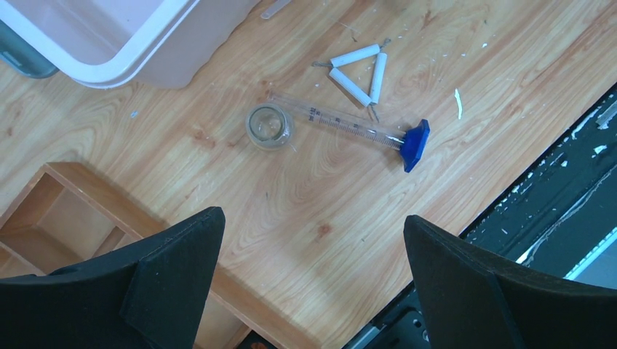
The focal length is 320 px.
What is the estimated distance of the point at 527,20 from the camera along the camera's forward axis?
13.80 inches

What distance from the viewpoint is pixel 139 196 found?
1.147 feet

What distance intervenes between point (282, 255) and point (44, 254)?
246mm

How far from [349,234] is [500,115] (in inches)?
8.64

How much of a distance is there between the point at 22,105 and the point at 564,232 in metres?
0.627

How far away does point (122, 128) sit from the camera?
345 mm

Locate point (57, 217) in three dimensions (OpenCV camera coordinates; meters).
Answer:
(-0.285, 0.044, 0.345)

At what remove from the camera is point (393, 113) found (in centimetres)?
35.2

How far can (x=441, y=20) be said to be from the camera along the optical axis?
0.348m

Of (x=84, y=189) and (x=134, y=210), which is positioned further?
(x=134, y=210)

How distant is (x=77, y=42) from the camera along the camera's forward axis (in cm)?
23.1

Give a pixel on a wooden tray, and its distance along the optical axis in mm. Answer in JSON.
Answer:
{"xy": [73, 218], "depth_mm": 345}

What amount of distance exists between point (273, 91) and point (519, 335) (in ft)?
1.056

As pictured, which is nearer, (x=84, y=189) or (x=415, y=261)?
(x=415, y=261)

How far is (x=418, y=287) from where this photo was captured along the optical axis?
0.127 m

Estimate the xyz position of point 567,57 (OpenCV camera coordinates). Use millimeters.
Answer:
(289, -138, 354)

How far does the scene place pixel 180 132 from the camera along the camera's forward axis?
34.7 cm

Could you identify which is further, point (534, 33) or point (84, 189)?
point (534, 33)
